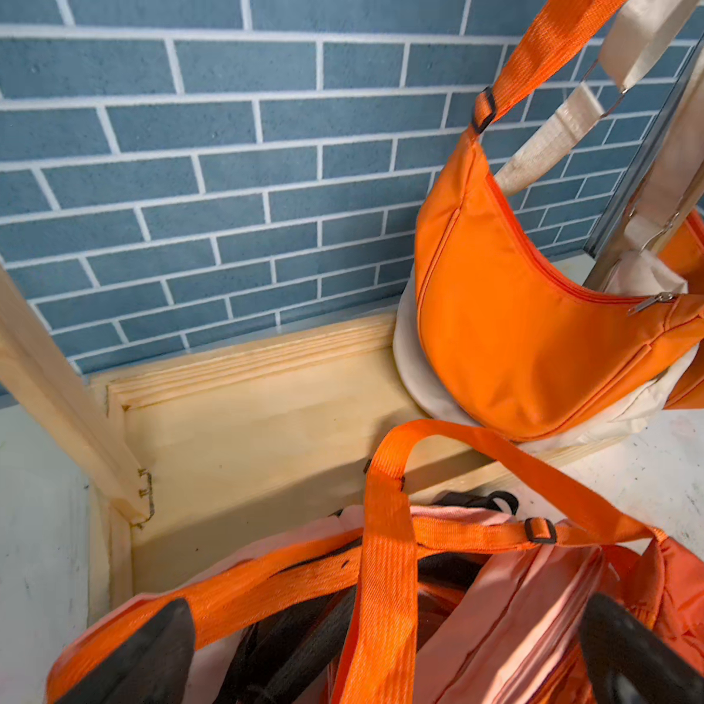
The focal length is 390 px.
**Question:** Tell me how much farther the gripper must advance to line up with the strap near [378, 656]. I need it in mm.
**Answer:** Something like 61 mm.

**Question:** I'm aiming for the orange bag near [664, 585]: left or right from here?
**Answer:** Should be right.

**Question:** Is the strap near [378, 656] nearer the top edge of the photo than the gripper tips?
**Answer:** No.

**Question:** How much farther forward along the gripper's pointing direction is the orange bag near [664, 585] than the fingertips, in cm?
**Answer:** It's 9.3 cm.

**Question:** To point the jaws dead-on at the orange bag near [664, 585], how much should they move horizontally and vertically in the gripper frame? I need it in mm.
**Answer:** It's 163 mm to the right and 118 mm down.

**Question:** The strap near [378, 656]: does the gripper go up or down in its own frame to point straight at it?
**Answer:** In the gripper frame, pointing straight at the strap near [378, 656] requires the gripper to move down.

